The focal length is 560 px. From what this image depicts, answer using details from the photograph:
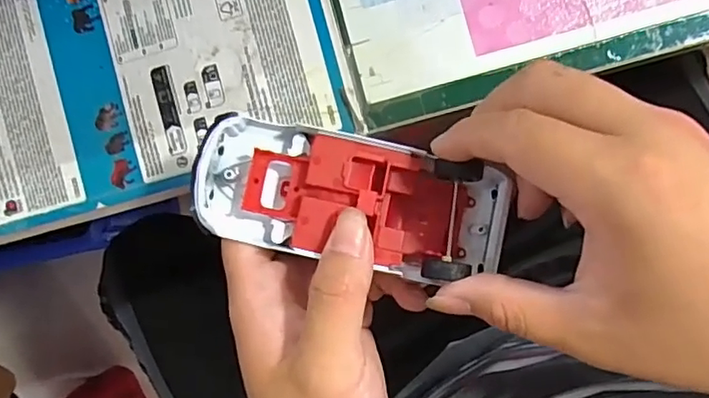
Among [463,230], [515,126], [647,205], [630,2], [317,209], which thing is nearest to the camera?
[647,205]

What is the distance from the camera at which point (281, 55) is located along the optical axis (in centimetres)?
29.6

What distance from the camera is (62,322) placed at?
38.99 inches

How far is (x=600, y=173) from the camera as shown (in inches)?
6.73

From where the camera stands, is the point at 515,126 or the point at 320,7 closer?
the point at 515,126

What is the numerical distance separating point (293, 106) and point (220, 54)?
48 millimetres

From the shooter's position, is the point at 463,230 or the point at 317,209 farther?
the point at 463,230

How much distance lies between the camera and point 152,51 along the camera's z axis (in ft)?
0.981

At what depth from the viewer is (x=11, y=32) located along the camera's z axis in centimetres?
30.5

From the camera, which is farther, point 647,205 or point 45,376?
point 45,376

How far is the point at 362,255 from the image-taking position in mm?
217

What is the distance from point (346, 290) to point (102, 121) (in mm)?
177

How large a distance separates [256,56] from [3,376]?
63.6 cm

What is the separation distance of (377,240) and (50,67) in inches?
8.18

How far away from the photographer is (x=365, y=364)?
212 mm

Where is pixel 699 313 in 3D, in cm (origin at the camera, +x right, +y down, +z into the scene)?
(10.6, 3.5, 17.2)

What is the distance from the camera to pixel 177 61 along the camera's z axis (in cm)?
29.7

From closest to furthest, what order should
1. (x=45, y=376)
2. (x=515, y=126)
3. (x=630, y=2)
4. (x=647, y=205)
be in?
(x=647, y=205), (x=515, y=126), (x=630, y=2), (x=45, y=376)

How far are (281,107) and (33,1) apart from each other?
0.486 ft

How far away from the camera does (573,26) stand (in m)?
0.286

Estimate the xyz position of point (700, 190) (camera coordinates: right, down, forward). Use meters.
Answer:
(0.103, -0.002, 0.167)

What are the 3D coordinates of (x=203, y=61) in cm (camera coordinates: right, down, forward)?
(-8.0, -7.2, 29.7)

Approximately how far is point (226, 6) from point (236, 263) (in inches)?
5.64
